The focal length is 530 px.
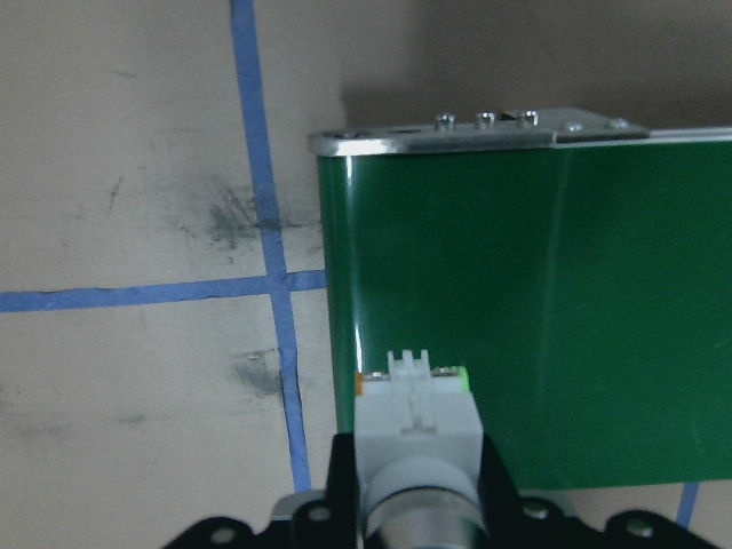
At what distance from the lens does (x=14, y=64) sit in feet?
0.735

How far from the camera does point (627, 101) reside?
0.239 metres

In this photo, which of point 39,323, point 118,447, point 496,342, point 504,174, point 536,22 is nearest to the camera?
point 504,174

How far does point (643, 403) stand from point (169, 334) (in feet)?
0.735

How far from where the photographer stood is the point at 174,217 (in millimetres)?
252

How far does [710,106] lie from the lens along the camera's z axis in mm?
241

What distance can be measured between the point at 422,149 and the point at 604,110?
116 mm

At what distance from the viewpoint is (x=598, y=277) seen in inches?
7.61

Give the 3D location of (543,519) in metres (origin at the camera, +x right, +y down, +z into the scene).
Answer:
(0.035, 0.051, 0.109)

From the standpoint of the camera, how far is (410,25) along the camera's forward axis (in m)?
0.224

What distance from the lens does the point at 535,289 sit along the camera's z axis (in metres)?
0.194

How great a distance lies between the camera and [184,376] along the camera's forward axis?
285 mm

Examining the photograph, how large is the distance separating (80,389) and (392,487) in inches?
9.28

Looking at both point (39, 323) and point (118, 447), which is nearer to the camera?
point (39, 323)

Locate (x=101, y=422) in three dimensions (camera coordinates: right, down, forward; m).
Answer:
(-0.151, 0.084, 0.293)

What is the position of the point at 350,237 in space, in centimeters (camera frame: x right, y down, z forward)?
(-0.8, -1.2, 18.6)

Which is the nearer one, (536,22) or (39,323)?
(536,22)

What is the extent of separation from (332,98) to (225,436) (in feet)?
0.635

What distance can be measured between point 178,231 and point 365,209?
0.381 ft

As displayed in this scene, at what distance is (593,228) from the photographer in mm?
187

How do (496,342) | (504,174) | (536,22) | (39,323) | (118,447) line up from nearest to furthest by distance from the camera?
(504,174)
(496,342)
(536,22)
(39,323)
(118,447)

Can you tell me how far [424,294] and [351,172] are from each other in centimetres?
5.2

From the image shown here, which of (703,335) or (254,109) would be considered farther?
(254,109)
